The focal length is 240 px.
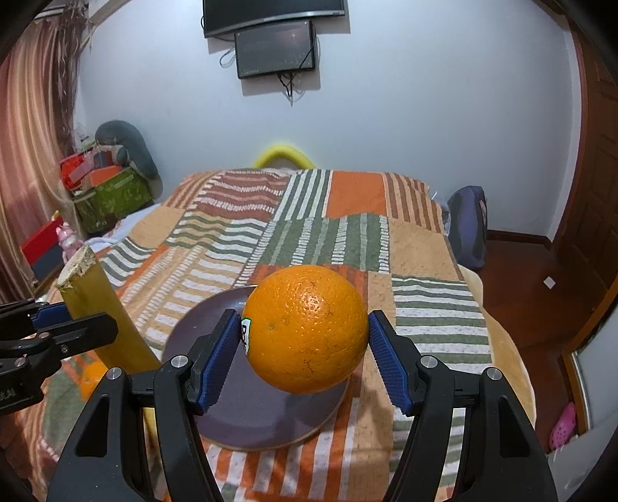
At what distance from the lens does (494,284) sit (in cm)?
99.3

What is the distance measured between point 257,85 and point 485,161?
1332mm

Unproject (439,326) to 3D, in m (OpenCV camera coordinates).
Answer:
(0.158, 0.081, 0.234)

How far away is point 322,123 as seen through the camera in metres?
1.084

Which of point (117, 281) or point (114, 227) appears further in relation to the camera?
point (114, 227)

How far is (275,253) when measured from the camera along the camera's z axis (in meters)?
0.374

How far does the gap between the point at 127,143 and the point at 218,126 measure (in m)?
0.638

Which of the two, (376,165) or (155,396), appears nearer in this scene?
(155,396)

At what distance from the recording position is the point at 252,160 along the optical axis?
1.258 metres

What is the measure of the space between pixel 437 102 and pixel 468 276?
1059 millimetres

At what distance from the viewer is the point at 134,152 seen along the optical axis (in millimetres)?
1142

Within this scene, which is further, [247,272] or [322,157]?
[322,157]

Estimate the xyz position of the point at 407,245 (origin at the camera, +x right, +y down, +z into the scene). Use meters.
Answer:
(0.170, -0.018, 0.359)

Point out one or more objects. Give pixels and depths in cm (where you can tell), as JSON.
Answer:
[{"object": "patchwork bedspread", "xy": [348, 228], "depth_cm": 37.8}, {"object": "pale blue wall", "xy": [425, 116], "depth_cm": 95.3}, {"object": "dark screen", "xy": [276, 48]}]

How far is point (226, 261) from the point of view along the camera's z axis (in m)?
0.365

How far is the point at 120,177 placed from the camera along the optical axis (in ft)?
3.700

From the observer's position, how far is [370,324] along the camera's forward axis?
0.106m

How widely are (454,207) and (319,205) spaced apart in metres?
1.011
